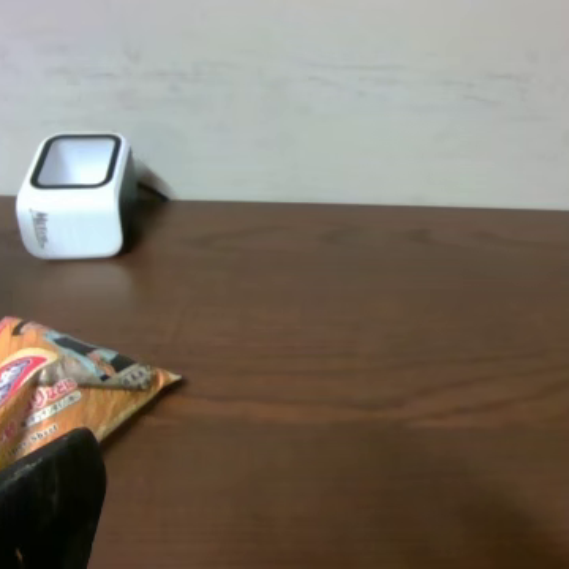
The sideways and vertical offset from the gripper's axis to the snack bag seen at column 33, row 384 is 177 millimetres to the left and 96 millimetres down.
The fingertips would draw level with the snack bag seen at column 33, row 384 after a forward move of 157 millimetres.
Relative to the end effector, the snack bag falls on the left.
